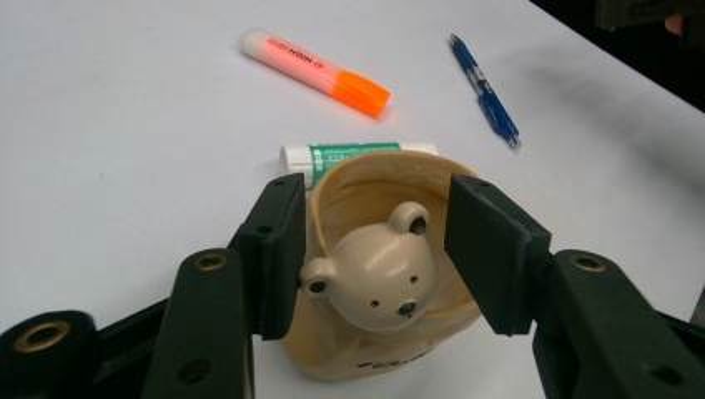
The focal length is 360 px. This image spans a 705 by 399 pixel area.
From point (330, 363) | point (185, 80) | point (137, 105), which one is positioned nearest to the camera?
point (330, 363)

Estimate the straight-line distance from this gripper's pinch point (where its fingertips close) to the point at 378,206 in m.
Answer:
0.042

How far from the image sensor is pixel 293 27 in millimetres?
312

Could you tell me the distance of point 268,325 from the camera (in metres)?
0.077

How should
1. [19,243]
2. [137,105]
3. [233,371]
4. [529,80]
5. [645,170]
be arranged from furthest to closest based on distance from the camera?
[529,80] > [645,170] > [137,105] > [19,243] > [233,371]

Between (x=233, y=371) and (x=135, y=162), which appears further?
(x=135, y=162)

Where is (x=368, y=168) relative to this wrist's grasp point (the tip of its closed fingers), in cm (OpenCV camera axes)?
(-0.4, -1.3, 2.0)

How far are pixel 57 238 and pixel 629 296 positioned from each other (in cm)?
21.1

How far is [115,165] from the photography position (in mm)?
194

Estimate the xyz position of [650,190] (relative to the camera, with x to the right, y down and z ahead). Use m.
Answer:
(0.255, -0.008, 0.306)

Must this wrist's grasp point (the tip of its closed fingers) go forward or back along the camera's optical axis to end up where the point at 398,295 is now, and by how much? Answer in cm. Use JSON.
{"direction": "back", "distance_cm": 2.5}

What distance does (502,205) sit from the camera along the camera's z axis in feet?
0.283

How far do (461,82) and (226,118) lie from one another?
0.695ft

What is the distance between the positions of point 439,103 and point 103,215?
247 mm

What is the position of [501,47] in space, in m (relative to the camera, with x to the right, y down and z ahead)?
(0.162, -0.166, 0.390)

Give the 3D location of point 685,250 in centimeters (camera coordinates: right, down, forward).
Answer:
(25.3, 3.8, 27.2)

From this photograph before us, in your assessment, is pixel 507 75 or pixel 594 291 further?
pixel 507 75

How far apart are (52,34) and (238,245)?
0.873 ft

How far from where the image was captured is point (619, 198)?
0.288 meters

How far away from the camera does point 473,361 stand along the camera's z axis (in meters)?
0.181

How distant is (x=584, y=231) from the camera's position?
256 mm

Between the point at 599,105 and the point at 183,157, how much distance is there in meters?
0.395

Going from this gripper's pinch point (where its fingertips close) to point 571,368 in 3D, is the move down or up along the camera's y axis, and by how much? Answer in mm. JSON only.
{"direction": "down", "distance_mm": 28}

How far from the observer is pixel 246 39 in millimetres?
267

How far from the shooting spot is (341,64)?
29.9 centimetres

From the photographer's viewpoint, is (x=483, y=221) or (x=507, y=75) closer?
(x=483, y=221)

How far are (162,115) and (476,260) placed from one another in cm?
20.9
